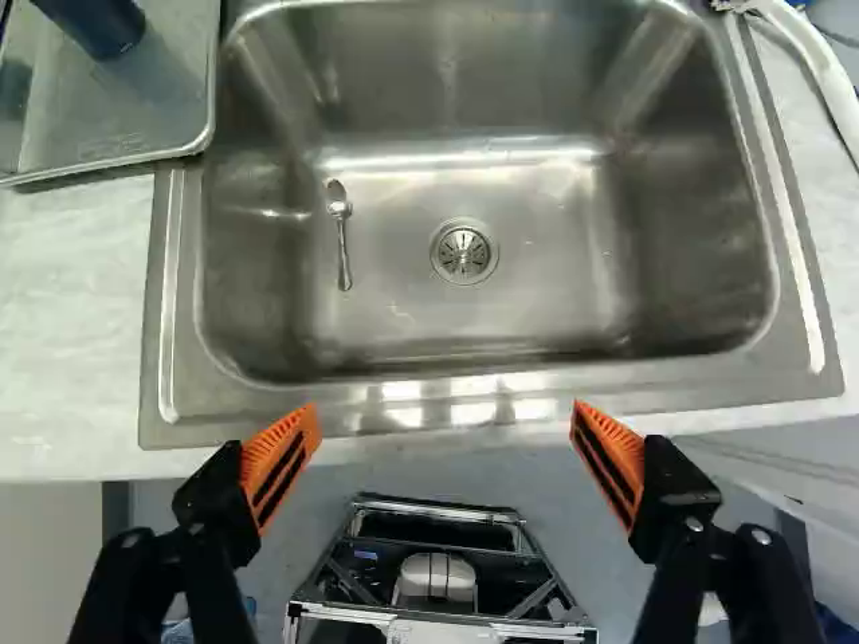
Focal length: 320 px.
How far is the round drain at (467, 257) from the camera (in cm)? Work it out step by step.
Physical size ≈ 10.8 cm
Opposite edges: (437, 234), (489, 274)
Size in the image = sqrt((489 - 437)^2 + (274 - 234)^2) = 66 px
Distance from the camera = focal length * physical size / size in the image = 320 * 10.8 / 66 = 52.4 cm
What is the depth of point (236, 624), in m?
0.079
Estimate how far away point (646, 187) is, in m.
0.470
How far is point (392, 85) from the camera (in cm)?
42.9
